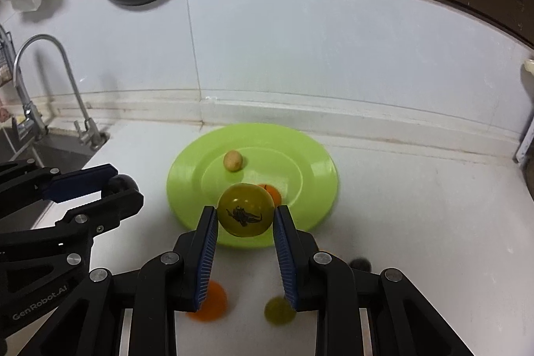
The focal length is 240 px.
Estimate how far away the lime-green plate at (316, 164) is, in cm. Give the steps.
Real span ≈ 21.8 cm
Edge pixels: (168, 175), (337, 177)
Apparent span = √((337 - 168)² + (177 - 175)²) = 169 px
Depth = focal length · real span / apparent span = 240 · 21.8 / 169 = 31.0 cm
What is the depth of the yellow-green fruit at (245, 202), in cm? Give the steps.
Real span ≈ 2.7 cm
Edge pixels: (241, 237), (248, 183)
Apparent span = √((248 - 241)² + (237 - 183)²) = 54 px
Depth = focal length · real span / apparent span = 240 · 2.7 / 54 = 12.0 cm
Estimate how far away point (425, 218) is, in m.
0.238
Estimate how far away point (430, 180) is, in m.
0.286
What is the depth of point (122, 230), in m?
0.260
